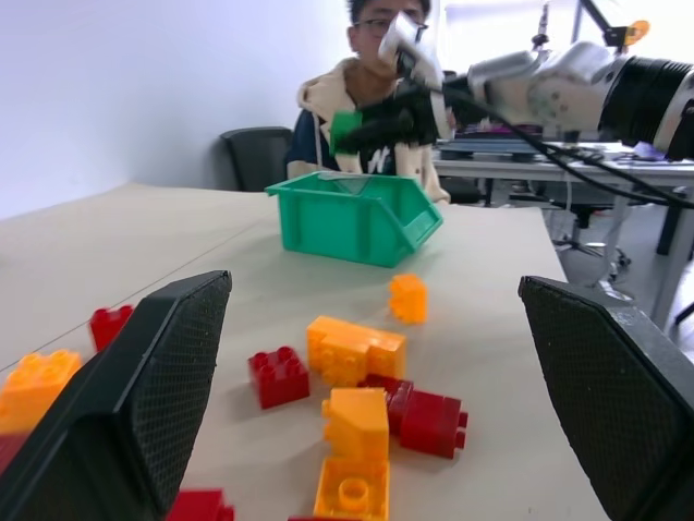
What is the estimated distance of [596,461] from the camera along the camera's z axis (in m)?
0.072

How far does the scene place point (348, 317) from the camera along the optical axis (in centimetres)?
39.3

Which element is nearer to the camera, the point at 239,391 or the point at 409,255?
the point at 239,391

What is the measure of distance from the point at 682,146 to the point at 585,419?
1.052 ft

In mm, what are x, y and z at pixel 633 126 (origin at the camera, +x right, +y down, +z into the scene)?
(219, -102, 324)

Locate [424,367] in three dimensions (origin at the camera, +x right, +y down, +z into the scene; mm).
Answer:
(57, 79, 316)

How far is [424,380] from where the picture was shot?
301 mm

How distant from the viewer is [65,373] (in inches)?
9.98

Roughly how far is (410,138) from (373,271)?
0.509 ft

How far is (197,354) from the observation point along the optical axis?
0.079 metres

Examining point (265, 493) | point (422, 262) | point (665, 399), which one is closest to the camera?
point (665, 399)

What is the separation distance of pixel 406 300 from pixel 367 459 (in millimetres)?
168

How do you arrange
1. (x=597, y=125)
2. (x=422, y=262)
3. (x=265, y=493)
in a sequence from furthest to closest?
(x=422, y=262)
(x=597, y=125)
(x=265, y=493)

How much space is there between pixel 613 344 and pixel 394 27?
1.239 feet

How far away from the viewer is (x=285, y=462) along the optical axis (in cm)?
23.6

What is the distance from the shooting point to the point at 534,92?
1.190ft

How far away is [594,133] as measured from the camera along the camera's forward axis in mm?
355

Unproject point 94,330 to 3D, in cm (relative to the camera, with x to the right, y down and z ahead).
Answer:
(-19.0, 5.3, 31.9)

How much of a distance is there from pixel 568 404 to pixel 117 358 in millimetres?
81

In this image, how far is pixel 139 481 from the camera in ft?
0.205

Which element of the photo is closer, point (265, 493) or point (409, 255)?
point (265, 493)

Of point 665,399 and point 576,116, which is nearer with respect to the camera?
point 665,399

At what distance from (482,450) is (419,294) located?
0.144m
